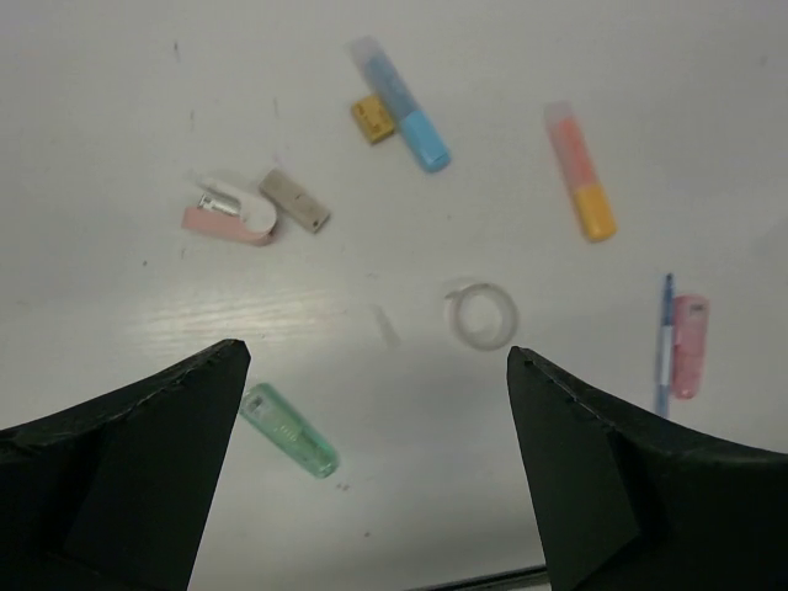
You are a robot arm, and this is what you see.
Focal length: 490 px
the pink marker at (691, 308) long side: 85 mm
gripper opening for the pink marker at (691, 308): 25 mm
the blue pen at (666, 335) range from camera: 397 mm
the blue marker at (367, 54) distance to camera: 382 mm
